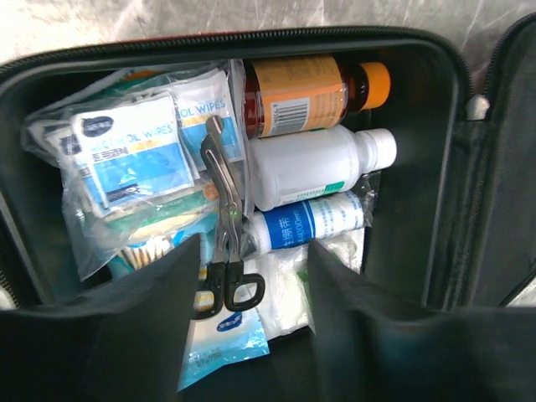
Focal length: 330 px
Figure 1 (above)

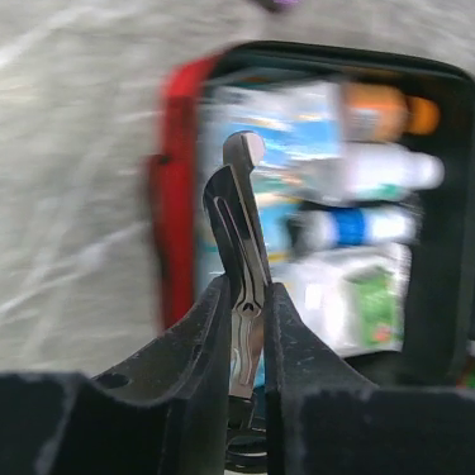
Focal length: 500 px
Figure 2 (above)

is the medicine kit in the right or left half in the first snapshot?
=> Left.
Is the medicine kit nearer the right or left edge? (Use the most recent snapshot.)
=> Right.
